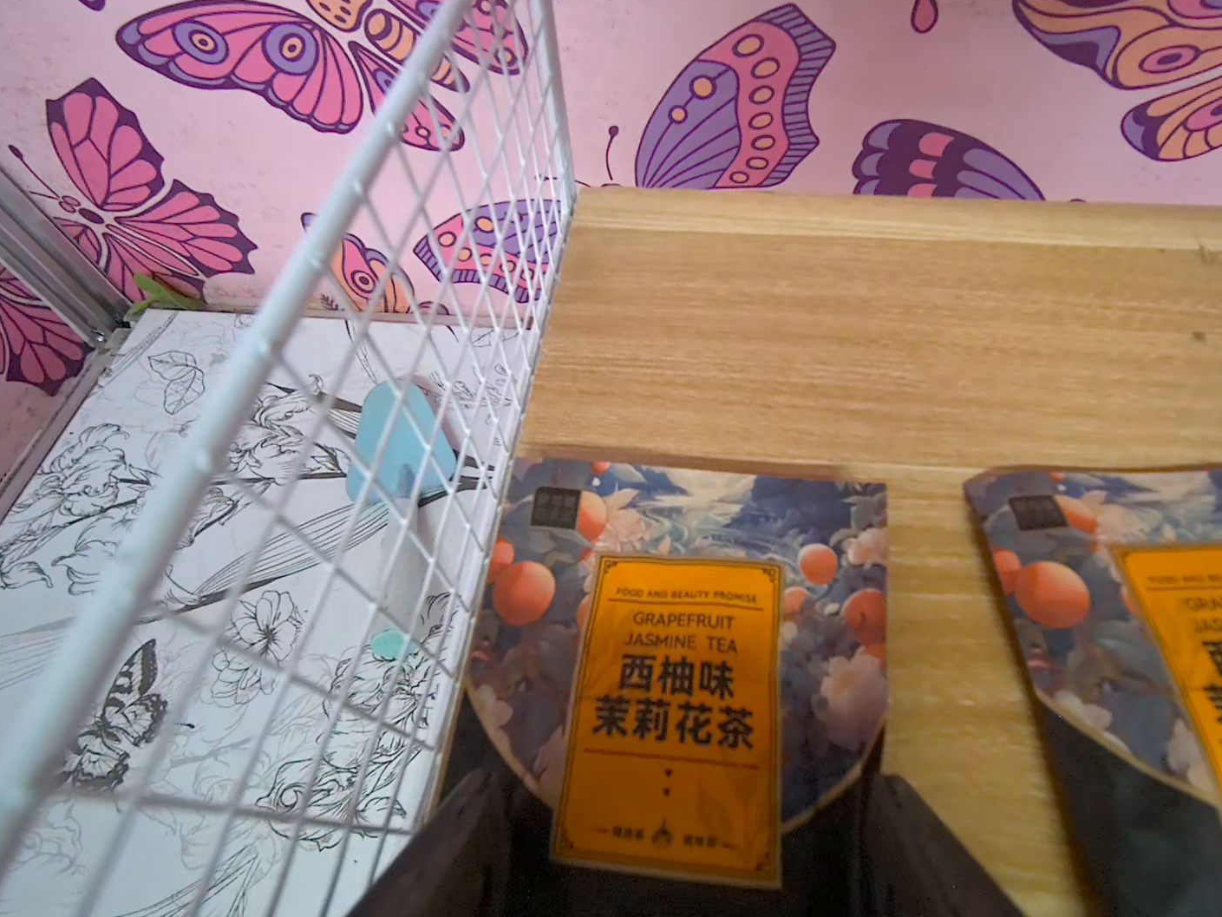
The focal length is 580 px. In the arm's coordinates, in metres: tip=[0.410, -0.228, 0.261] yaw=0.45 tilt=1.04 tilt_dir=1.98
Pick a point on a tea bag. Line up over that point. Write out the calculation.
Tea bag: at (675, 651)
Spot straight below the gripper: (689, 806)
Error right in the image ~ -0.003 m
Error up in the image ~ 0.022 m
Image right, in the arm's axes = (cos(yaw), sin(yaw)) = (cos(0.45), sin(0.45)) = (0.900, 0.435)
Image up, in the arm's axes = (-sin(yaw), cos(yaw)) = (-0.435, 0.900)
Move = error right * image right + error up * image up = -0.003 * (0.900, 0.435) + 0.022 * (-0.435, 0.900) = (-0.012, 0.018) m
New position = tip + move = (0.410, -0.228) + (-0.012, 0.018) = (0.398, -0.210) m
Distance to move = sqrt((-0.012)**2 + 0.018**2) = 0.022 m
Lined up before moving (within 0.02 m)? 0.022 >= 0.02, so no
